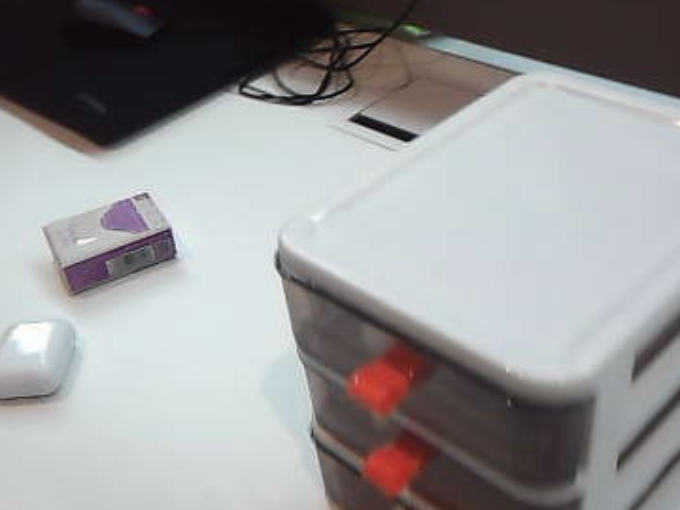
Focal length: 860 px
width of the purple-and-white box? No need to be exact.
around 75mm

Tell me the distance from the camera to the purple-and-white box. No need to be exact.
around 558mm

